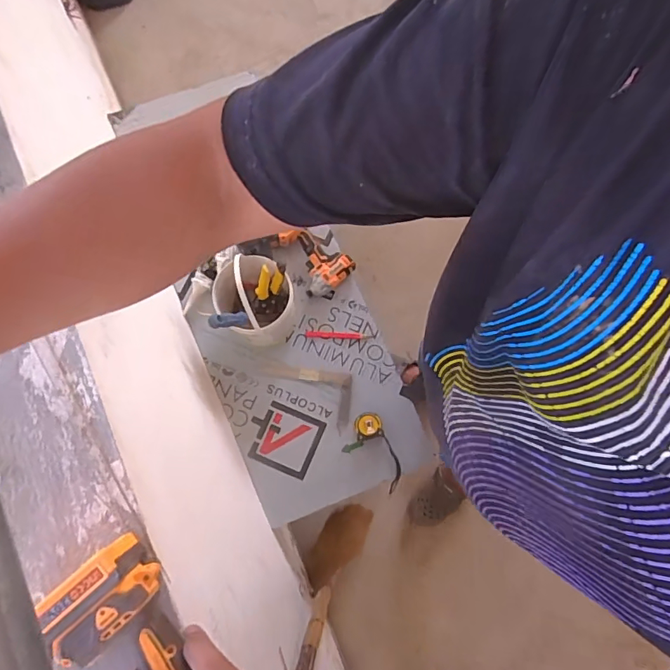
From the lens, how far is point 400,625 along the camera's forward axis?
1.475 meters

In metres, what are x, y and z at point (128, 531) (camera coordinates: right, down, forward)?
(-0.212, 0.201, 0.484)

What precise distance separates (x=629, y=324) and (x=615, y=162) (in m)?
0.082

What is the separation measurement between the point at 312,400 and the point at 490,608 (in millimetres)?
1012

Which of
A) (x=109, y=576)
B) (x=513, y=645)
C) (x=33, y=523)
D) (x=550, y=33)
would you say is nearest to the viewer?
(x=550, y=33)

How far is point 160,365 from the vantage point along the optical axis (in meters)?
0.901

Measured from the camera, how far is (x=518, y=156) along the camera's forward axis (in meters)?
0.240

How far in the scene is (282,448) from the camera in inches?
45.34

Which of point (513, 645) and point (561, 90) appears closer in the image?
point (561, 90)

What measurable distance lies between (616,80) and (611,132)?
0.020 m

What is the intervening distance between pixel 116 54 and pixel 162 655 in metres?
1.756

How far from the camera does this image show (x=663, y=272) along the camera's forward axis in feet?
0.716

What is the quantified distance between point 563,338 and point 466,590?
1.595 metres

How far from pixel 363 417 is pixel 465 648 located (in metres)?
0.903

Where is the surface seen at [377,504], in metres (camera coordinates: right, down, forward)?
(0.133, 0.532, 1.484)

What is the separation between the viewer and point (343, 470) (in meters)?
1.151

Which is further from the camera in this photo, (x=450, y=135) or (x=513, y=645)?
(x=513, y=645)

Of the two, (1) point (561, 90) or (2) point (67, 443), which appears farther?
(2) point (67, 443)

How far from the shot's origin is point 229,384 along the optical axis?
3.828 ft

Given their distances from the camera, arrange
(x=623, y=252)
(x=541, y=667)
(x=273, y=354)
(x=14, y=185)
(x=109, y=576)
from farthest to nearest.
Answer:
(x=541, y=667)
(x=273, y=354)
(x=14, y=185)
(x=109, y=576)
(x=623, y=252)

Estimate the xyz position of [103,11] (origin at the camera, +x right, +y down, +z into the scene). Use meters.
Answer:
(-0.886, -1.238, 1.807)

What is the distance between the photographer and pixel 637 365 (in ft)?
0.800

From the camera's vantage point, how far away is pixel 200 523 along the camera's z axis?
31.59 inches
